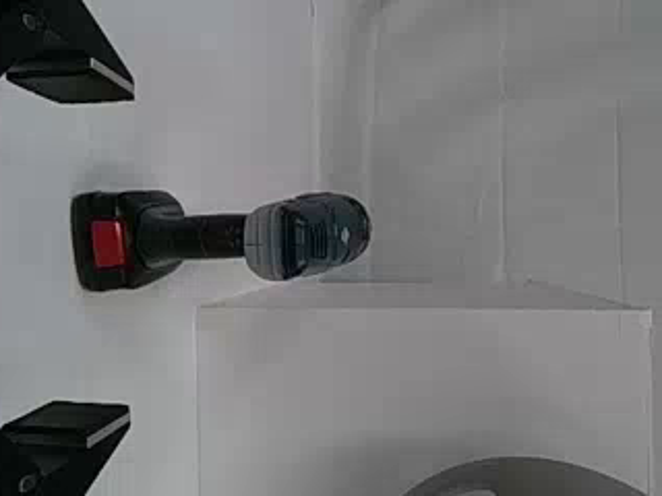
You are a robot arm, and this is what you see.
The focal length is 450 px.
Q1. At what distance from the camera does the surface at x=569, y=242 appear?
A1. 92.8 centimetres

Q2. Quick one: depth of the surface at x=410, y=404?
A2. 40.0 centimetres

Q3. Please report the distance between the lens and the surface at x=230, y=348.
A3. 43.0 centimetres

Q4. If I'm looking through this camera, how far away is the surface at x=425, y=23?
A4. 99.0 centimetres

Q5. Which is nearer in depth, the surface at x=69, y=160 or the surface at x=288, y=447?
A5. the surface at x=69, y=160

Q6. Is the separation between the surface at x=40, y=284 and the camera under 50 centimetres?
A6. yes

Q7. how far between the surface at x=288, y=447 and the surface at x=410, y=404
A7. 12.2 centimetres

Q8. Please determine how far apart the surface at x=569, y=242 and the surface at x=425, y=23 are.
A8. 57.5 centimetres

